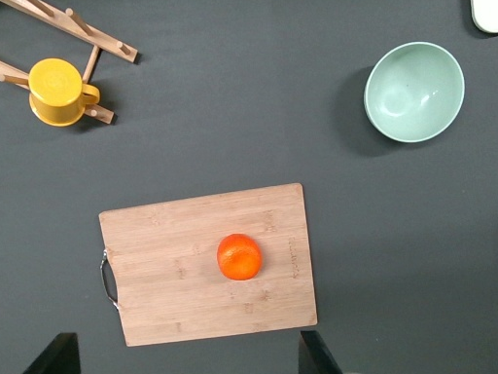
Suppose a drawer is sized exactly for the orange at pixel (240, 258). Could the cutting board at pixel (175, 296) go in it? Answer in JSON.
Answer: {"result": "no"}
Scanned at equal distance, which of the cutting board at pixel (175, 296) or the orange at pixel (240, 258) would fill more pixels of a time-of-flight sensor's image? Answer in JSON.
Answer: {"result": "the cutting board"}
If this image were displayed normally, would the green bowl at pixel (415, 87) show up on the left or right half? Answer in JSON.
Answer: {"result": "right"}
